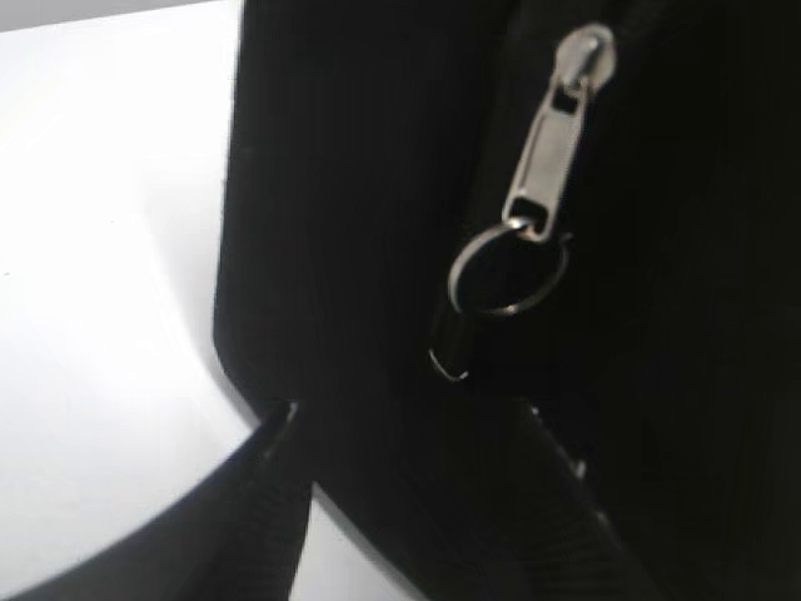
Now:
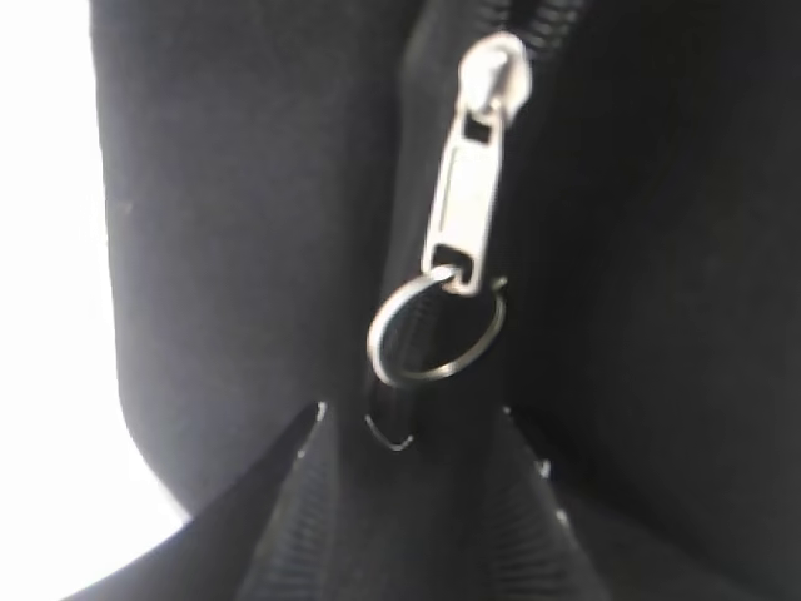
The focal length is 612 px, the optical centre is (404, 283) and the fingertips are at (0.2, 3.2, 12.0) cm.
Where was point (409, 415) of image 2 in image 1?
[468, 352]
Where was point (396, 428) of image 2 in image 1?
[454, 363]
